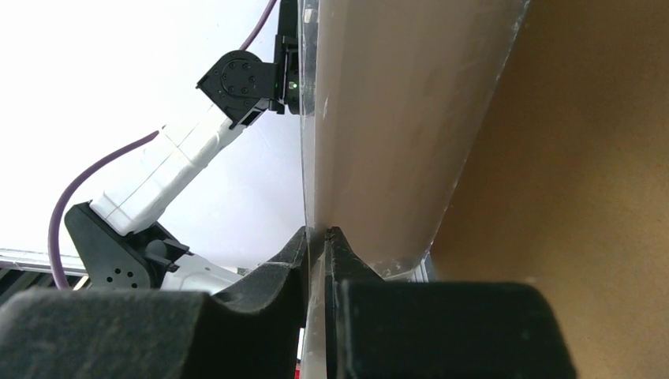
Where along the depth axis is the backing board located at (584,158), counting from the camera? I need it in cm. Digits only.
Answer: 20.9
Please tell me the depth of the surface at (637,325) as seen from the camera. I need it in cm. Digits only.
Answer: 16.3
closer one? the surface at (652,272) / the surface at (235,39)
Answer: surface at (652,272)
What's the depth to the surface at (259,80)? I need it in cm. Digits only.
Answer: 35.1
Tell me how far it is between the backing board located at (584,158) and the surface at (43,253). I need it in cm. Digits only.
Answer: 104.6
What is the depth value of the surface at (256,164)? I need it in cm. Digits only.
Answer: 62.7
